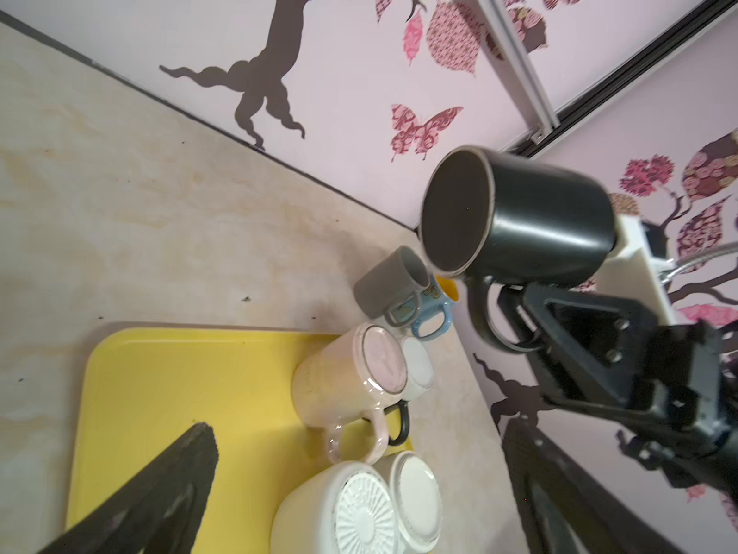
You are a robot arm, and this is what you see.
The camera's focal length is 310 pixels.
The plain white mug @ (349, 380) or the black mug @ (515, 224): which one is nearer the fingertips? Tell me briefly. Answer: The black mug, it's closer.
